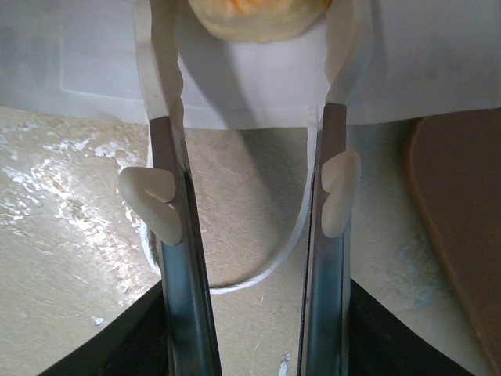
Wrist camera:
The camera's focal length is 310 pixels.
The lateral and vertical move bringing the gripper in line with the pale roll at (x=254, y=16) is 0.001 m to the left and 0.077 m up.
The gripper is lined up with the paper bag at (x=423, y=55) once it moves 0.084 m to the right and 0.061 m up.
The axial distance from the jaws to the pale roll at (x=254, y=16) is 0.066 m.
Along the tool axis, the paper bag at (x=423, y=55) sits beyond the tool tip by 0.098 m.
